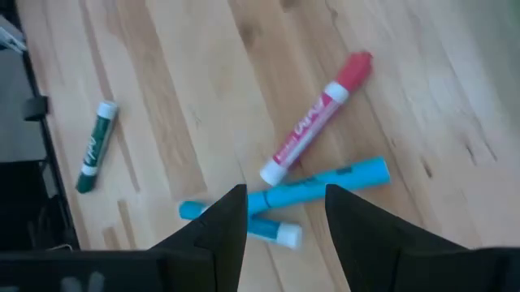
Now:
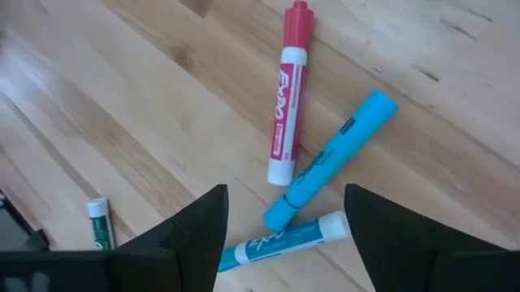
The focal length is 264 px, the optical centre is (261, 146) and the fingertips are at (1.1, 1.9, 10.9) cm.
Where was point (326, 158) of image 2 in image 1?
[313, 184]
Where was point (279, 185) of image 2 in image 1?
[267, 182]
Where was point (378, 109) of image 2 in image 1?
[374, 171]
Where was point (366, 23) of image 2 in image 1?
[408, 102]
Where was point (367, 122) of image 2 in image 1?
[360, 177]
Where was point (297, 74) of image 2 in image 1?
[331, 109]
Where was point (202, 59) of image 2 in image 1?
[263, 44]
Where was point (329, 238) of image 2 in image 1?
[280, 242]
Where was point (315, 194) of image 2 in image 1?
[290, 204]
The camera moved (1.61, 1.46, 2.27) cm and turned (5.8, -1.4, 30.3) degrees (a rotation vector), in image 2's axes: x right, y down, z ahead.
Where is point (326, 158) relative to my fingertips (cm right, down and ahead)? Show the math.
Same point in image 1: (313, 184)
Lens distortion: small
Corrected for the turn = (313, 184) rotated by (-5.8, 1.4, -30.3) degrees = (340, 177)
Parallax in y = 177 - 158 = 19 px
Pixels from centre = 177 - 146 = 31 px
Depth = (focal length * move down - pixels from centre * move ahead) / parallax = (264 * 1.46 - 31 * 2.27) / 19 = (385.44 - 70.37) / 19 = 315.07 / 19 = 16.6 cm
Right of the camera = (x - centre x) * depth / focal length = (326 - 261) * 16.6 / 264 = 4.1 cm
Down from the camera = (y - centre y) * depth / focal length = (158 - 146) * 16.6 / 264 = 0.8 cm
Offset = (right, down, depth) - fingertips = (4.1, 0.8, 16.6) - (1.1, 1.9, 10.9) = (3.0, -1.1, 5.7) cm
If I closed now, would that point be between the fingertips? no
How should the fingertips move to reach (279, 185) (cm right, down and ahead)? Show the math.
Same point in image 1: (267, 182)
Lens distortion: small
Corrected for the turn = (267, 182) rotated by (-5.8, 1.4, -30.3) degrees = (298, 199)
Parallax in x = 298 - 279 = 19 px
Pixels from centre = 298 - 261 = 37 px
Depth = (focal length * move right - pixels from centre * move ahead) / parallax = (264 * 1.61 - 37 * 2.27) / 19 = (425.04 - 83.99) / 19 = 341.05 / 19 = 17.9 cm
Right of the camera = (x - centre x) * depth / focal length = (279 - 261) * 17.9 / 264 = 1.2 cm
Down from the camera = (y - centre y) * depth / focal length = (185 - 146) * 17.9 / 264 = 2.6 cm
Offset = (right, down, depth) - fingertips = (1.2, 2.6, 17.9) - (1.1, 1.9, 10.9) = (0.1, 0.7, 7.0) cm
If I closed now, would that point be between the fingertips? no
